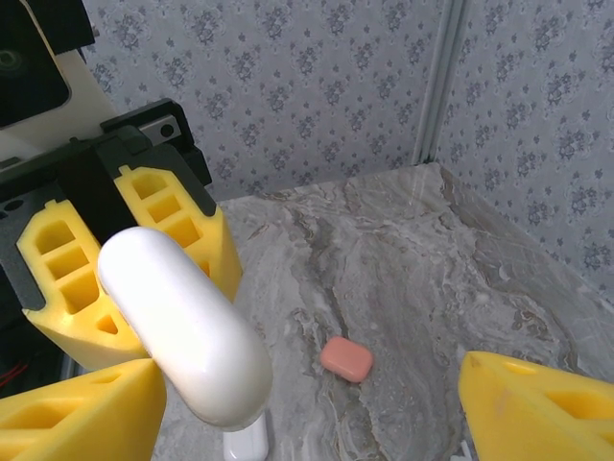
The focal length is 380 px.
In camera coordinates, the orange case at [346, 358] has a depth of 17 inches.
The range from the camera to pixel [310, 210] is 28 inches.
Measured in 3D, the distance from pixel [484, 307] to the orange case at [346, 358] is 9 inches.
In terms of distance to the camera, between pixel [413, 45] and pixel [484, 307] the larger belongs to pixel [413, 45].
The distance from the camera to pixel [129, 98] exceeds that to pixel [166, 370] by 21 inches.
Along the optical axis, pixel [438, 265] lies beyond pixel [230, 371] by 20 inches.
